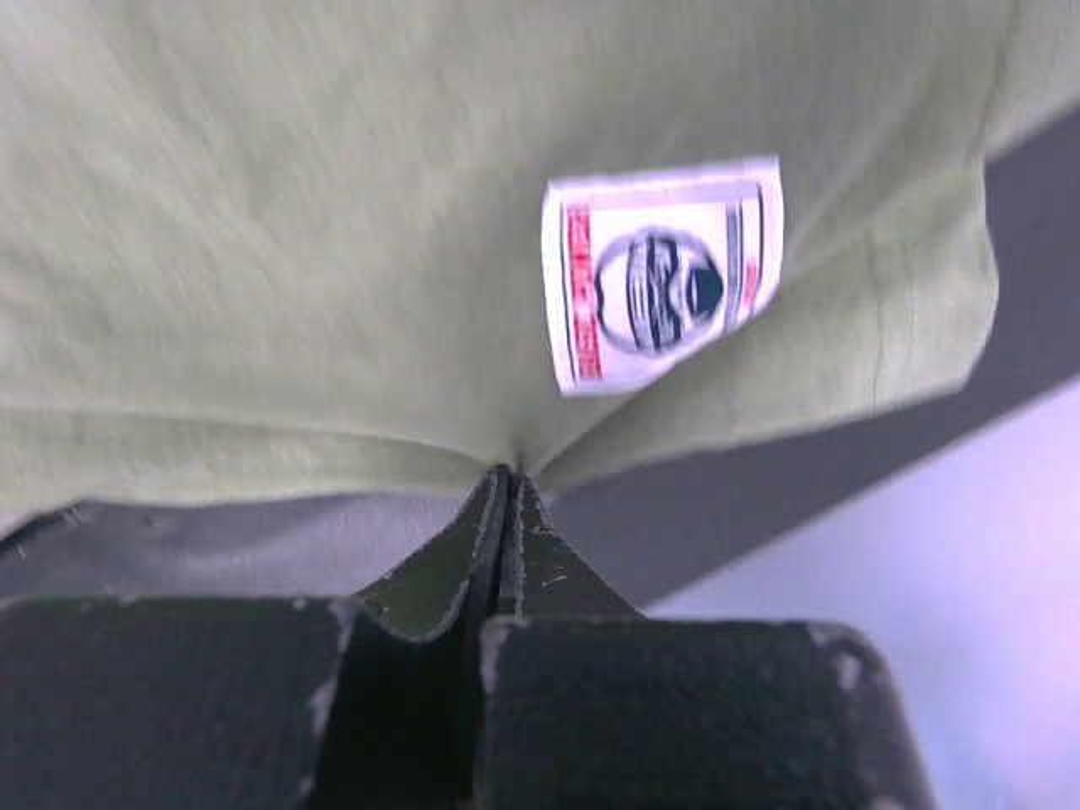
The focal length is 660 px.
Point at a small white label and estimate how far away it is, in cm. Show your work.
Pixel: (662, 260)
Edge pixels: (546, 291), (779, 266)
Span in the image = sqrt((779 - 546)^2 + (291 - 266)^2) = 234 px
Real span: about 4.3 cm
Distance from the camera = focal length * real span / span in the image = 660 * 4.3 / 234 = 12.1 cm
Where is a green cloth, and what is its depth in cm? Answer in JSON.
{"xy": [272, 286], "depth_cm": 12.2}
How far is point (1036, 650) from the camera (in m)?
0.241
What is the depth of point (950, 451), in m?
0.173
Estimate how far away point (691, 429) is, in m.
0.148
